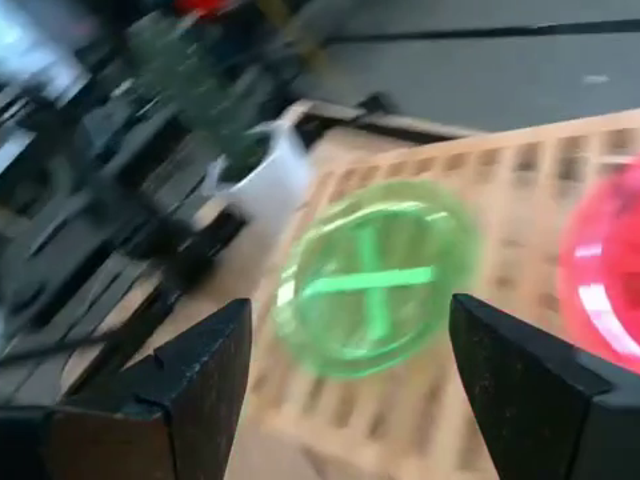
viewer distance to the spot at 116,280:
98 cm.
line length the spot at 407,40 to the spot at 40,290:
260 cm.
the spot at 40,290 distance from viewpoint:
101 cm.
